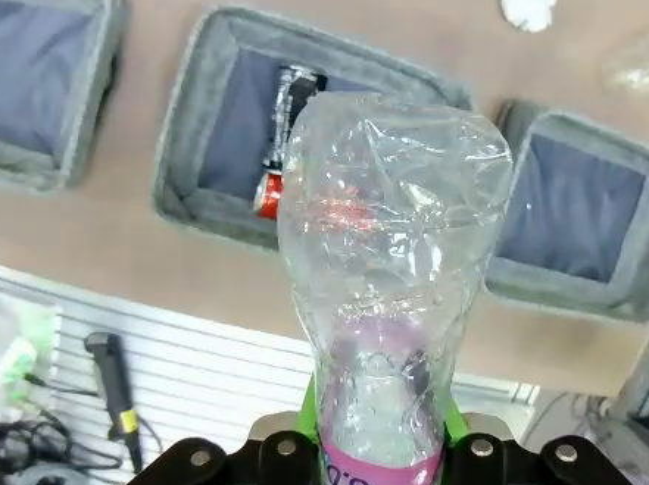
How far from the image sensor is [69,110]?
52.7cm

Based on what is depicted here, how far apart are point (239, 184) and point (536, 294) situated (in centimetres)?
37.8

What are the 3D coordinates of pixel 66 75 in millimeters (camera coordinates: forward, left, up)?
(517, 281, 181)

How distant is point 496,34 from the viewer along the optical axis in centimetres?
56.5

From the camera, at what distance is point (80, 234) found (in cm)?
57.2

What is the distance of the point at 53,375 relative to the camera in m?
0.750

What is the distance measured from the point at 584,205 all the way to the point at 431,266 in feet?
2.037

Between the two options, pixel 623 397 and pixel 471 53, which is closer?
pixel 471 53

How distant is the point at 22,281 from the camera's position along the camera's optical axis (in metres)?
0.715

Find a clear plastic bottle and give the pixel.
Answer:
(395, 232)

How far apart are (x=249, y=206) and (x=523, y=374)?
44.1cm

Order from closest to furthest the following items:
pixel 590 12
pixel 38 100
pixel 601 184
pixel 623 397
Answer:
pixel 38 100 → pixel 590 12 → pixel 601 184 → pixel 623 397

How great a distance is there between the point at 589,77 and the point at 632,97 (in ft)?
0.252

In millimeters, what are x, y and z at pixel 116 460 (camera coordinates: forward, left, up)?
(802, 352, -364)

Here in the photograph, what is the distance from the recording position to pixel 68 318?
0.738 metres

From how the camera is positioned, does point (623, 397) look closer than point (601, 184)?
No

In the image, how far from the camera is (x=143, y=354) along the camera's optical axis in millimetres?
773

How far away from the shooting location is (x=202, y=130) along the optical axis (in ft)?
1.803
